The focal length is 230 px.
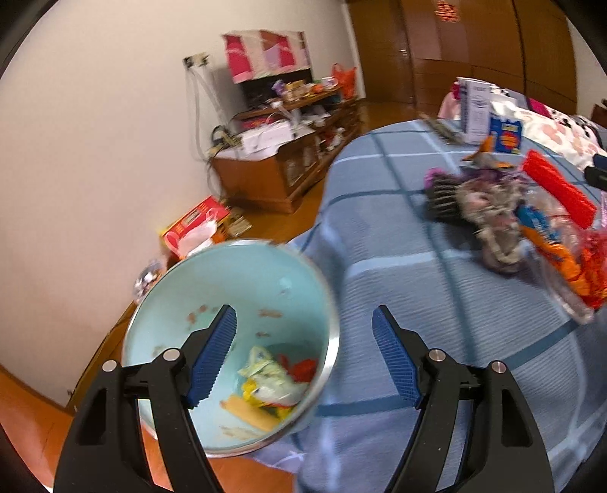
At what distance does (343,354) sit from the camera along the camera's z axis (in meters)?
0.154

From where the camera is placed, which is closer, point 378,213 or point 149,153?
point 378,213

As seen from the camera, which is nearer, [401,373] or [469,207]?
[401,373]

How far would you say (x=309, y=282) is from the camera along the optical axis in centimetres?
21.9

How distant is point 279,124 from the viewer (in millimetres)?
1038

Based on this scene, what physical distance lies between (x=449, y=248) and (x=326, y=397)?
0.156m

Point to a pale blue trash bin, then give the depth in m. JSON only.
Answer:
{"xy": [228, 288], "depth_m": 0.295}

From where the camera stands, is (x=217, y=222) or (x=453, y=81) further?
(x=453, y=81)

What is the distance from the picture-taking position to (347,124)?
1.804 m

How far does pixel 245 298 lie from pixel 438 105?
11.762 ft

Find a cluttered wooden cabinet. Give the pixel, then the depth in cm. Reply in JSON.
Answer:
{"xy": [273, 167], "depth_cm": 112.3}

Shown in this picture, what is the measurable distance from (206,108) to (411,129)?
49.20 inches

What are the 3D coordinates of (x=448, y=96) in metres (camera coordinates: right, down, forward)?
(1.277, -1.362, 1.448)

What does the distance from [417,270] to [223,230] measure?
112.6 centimetres

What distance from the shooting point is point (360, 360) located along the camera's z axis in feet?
0.472

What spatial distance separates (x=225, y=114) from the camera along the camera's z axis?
1.262 metres

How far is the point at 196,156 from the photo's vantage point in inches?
46.53

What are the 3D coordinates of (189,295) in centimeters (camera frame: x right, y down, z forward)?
(-14.6, 5.9, 26.9)

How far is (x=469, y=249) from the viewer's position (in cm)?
16.9
